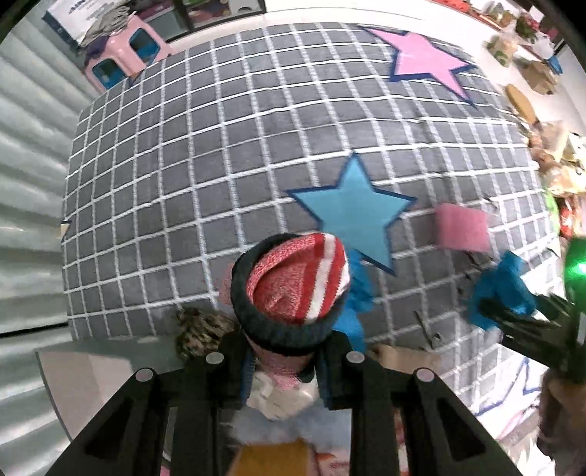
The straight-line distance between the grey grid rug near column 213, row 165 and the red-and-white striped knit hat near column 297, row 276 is 20.4 cm.
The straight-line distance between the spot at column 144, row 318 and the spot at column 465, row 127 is 48.4 cm.
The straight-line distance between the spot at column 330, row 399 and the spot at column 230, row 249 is 18.7 cm.
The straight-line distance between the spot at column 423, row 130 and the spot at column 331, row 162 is 13.4 cm.
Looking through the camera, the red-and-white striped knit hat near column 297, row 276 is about 8.8 cm away.
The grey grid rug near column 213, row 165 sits 24.3 cm from the camera.
